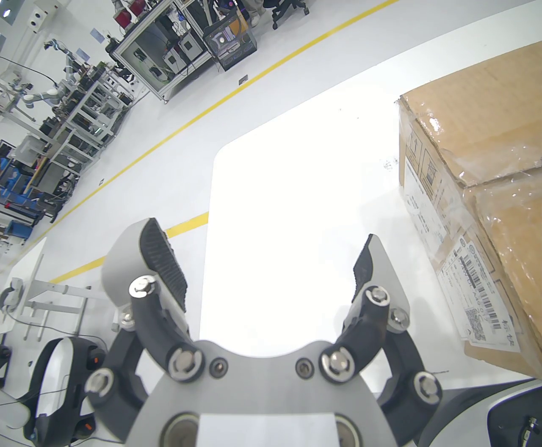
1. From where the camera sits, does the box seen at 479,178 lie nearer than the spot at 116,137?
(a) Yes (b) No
(a)
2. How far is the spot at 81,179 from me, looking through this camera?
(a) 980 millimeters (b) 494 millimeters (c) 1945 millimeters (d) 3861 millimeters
(d)
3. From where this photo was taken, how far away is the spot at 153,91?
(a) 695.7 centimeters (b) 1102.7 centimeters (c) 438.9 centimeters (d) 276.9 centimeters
(d)
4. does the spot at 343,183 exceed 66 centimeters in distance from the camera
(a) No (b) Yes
(a)
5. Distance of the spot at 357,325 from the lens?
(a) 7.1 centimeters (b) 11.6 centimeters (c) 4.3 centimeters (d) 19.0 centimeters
(a)
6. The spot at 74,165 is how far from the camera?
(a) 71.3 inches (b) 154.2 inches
(b)
